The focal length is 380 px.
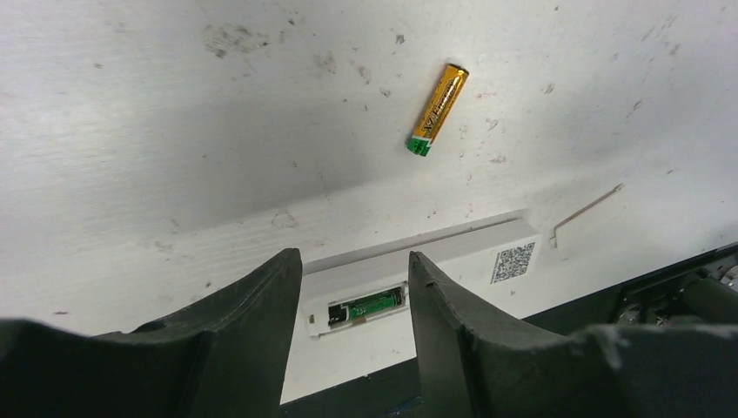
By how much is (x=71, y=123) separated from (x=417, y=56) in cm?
13.3

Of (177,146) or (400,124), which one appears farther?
(400,124)

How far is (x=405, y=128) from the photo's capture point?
17.9 cm

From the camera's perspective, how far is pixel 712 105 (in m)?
0.261

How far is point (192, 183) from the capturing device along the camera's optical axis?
15.5 cm

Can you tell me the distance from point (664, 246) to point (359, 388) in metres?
0.306

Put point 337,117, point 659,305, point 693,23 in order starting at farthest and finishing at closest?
1. point 659,305
2. point 693,23
3. point 337,117

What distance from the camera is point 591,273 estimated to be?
1.051ft

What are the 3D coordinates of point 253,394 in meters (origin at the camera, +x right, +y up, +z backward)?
(-0.027, -0.044, -0.090)

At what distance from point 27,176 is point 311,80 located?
0.108 m

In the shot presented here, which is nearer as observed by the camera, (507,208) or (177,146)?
(177,146)

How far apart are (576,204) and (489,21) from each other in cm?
15.3

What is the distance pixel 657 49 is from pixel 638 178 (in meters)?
0.097

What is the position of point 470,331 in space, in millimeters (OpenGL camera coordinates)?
(20, -22, -71)

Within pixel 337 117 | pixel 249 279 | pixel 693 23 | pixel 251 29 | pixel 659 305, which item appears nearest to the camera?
pixel 249 279

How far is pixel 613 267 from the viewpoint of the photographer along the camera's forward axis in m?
0.330

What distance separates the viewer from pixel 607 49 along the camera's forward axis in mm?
200

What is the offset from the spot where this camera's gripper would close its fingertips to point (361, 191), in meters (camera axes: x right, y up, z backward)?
(0.002, 0.028, -0.039)

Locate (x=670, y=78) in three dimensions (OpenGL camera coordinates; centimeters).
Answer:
(18.9, 8.4, -23.1)

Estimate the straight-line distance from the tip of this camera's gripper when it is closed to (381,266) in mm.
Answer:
58

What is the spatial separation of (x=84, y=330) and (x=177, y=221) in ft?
0.230

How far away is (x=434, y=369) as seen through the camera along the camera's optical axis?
0.091m

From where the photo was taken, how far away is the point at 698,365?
0.104 ft

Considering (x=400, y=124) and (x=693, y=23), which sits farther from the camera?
(x=693, y=23)

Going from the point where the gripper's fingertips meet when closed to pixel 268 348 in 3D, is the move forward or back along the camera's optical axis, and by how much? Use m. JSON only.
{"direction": "back", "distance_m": 0.046}

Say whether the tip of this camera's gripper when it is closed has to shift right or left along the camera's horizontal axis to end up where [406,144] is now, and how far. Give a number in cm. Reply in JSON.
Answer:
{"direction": "right", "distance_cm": 2.5}

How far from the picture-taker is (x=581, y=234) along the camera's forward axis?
0.283m
